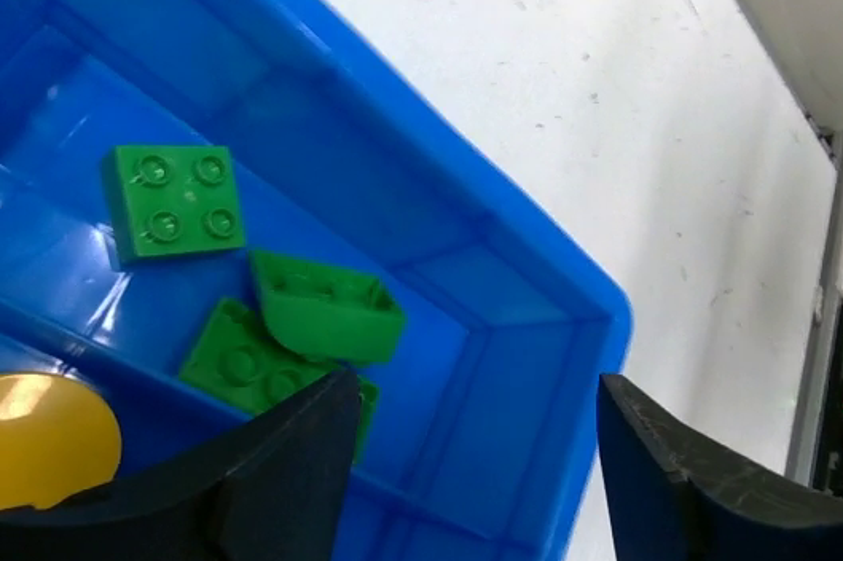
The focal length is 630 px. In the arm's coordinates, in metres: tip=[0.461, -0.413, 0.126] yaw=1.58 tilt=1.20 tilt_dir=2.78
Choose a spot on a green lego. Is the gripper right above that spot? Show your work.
Green lego: pixel (171, 195)
Spot straight below the gripper: (299, 398)
Offset right in the image: about -0.052 m
Offset up in the image: about 0.056 m
Image right, in the arm's axes = (cos(yaw), sin(yaw)) = (cos(1.58), sin(1.58)) = (-0.009, 1.000)
Image up, in the arm's axes = (-sin(yaw), cos(yaw)) = (-1.000, -0.009)
Move = offset right * image right + offset up * image up = -0.052 * (-0.009, 1.000) + 0.056 * (-1.000, -0.009) = (-0.056, -0.053) m
Goal = tip + move = (0.461, -0.413) + (-0.056, -0.053) = (0.405, -0.466) m
Length of the move = sqrt((-0.056)^2 + (-0.053)^2) = 0.077 m
Lined up (within 0.02 m)? 0.077 >= 0.02, so no
